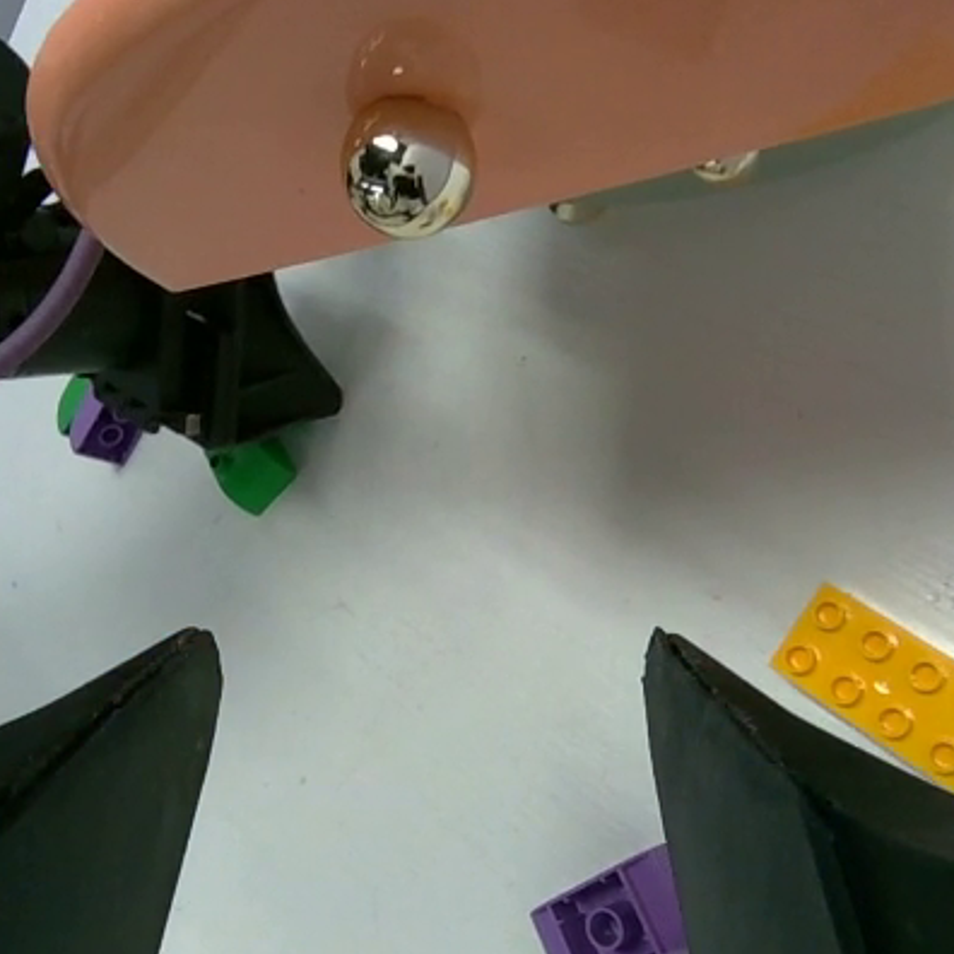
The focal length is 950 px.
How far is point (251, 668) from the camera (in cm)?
45.1
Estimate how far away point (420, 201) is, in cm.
15.4
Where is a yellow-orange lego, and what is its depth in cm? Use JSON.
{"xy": [873, 673], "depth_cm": 27.6}
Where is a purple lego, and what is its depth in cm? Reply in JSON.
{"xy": [605, 931], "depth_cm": 31.2}
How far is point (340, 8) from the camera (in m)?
0.145
